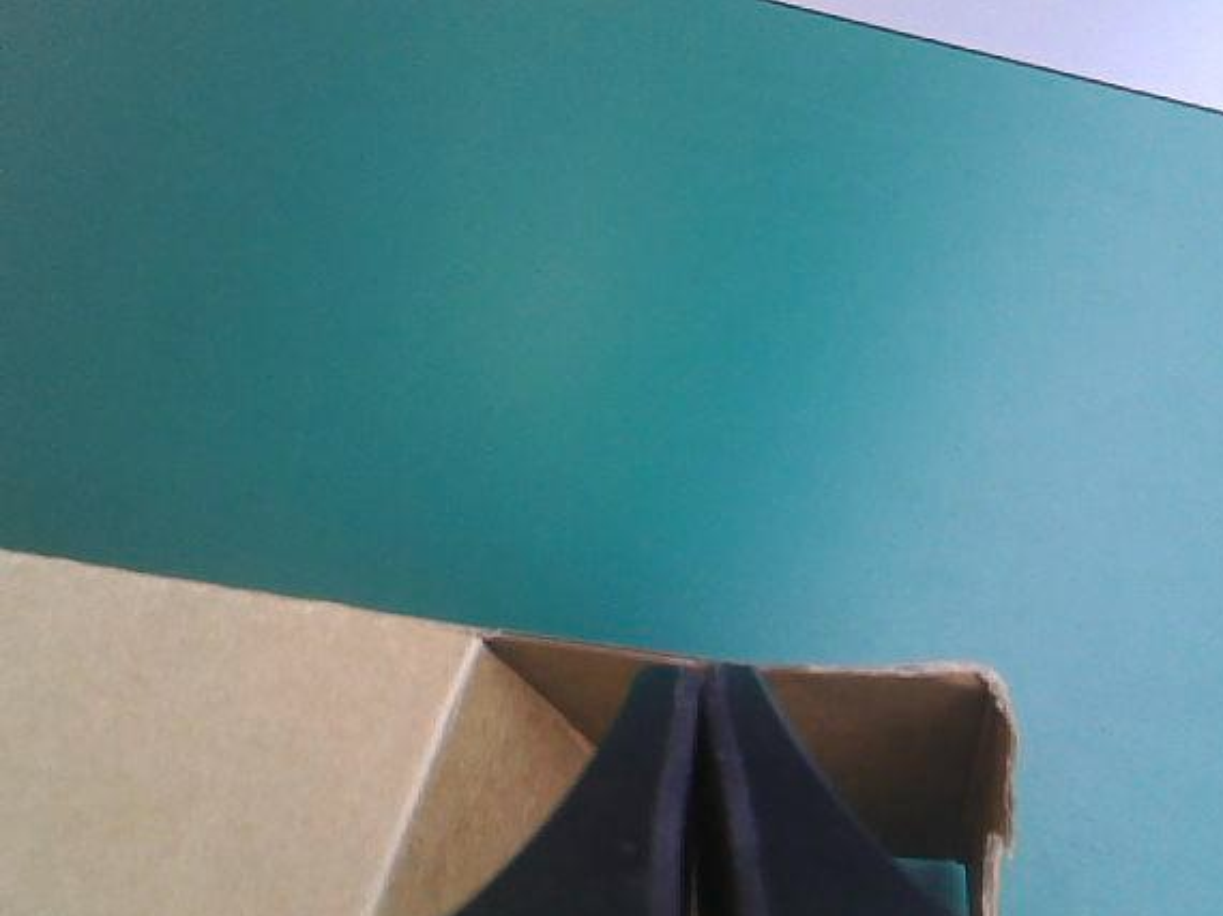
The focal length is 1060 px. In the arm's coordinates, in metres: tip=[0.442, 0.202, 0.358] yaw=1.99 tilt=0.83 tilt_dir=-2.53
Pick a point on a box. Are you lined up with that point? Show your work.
Box: at (260, 786)
Where the gripper would land if lowered vertically: (838, 901)
Offset right in the picture ≈ -0.095 m
Offset up in the picture ≈ 0.006 m
Picture right, in the arm's axes = (cos(yaw), sin(yaw)) = (cos(1.99), sin(1.99)) = (-0.407, 0.913)
Picture up, in the arm's axes = (-sin(yaw), cos(yaw)) = (-0.913, -0.407)
Move = offset right × picture right + offset up × picture up = -0.095 × (-0.407, 0.913) + 0.006 × (-0.913, -0.407) = (0.033, -0.089) m
Target = tip + move = (0.442, 0.202) + (0.033, -0.089) = (0.475, 0.113) m
Distance to move = √(0.033² + (-0.089)²) = 0.095 m
Lined up (within 0.02 m)? 0.095 ≥ 0.02, so no
